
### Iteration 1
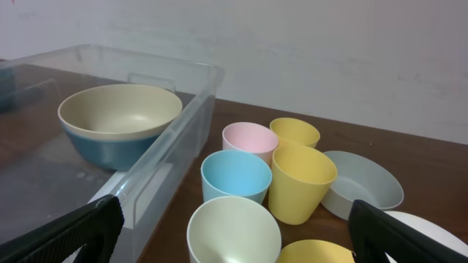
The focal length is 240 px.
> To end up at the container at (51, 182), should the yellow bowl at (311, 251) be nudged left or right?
left
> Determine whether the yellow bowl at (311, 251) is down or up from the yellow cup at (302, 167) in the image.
down
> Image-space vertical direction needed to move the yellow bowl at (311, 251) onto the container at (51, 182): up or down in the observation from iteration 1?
up
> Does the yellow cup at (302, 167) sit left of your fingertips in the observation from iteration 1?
No.

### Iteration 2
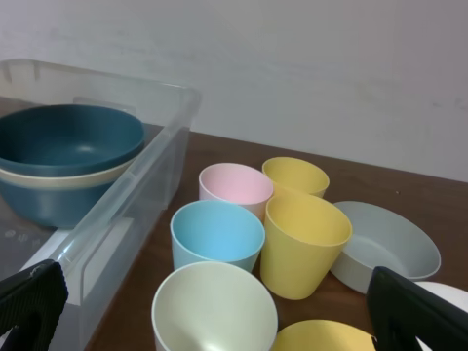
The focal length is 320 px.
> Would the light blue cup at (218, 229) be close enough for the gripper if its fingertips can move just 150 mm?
No.
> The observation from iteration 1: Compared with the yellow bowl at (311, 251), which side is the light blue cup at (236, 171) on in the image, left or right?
left
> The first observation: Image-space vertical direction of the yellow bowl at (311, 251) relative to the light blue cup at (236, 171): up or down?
down
